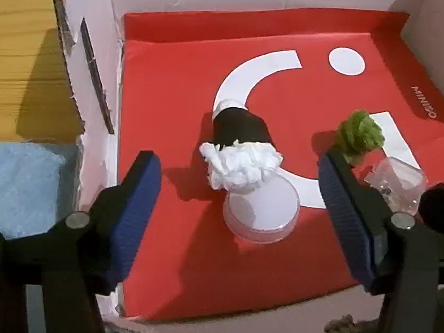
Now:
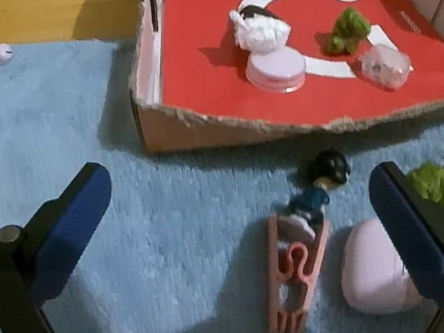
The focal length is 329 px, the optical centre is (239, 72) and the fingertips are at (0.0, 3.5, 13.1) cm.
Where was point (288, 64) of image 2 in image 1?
[276, 206]
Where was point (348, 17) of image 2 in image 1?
[357, 129]
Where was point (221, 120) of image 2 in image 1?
out of view
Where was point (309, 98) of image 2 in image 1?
[303, 246]
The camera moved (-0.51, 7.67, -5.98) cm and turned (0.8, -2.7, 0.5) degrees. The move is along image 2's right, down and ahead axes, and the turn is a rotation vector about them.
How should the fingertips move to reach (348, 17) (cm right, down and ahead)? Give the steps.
Match in image 1: (357, 129)
Lens distortion: small
Corrected for the turn = (357, 129) rotated by (-0.8, 2.7, -0.5) degrees = (376, 134)
Shift in y = 134 - 17 = 117 px
Pixels from centre = 134 - 72 = 62 px
Depth = (focal length * move down - pixels from centre * move ahead) / shift = (329 * 7.67 - 62 * (-5.98)) / 117 = (2523.43 - (-370.76)) / 117 = 2894.19 / 117 = 24.7 cm
Right of the camera ≈ 8.6 cm
Down from the camera ≈ -4.3 cm
Offset = (right, down, depth) - fingertips = (8.6, -4.3, 24.7) - (0.0, 3.5, 13.1) = (8.6, -7.8, 11.6) cm
Is that point where the fingertips would close? no
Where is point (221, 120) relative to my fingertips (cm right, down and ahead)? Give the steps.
Match in image 1: out of view, so can't triangulate
Estimated depth ≈ 14.4 cm
Right of the camera = (x - centre x) * depth / focal length = (221 - 239) * 14.4 / 329 = -0.8 cm
Down from the camera = (y - centre y) * depth / focal length = (120 - 72) * 14.4 / 329 = 2.1 cm
Offset = (right, down, depth) - fingertips = (-0.8, 2.1, 14.4) - (0.0, 3.5, 13.1) = (-0.8, -1.4, 1.3) cm
Is that point where the fingertips would close? no
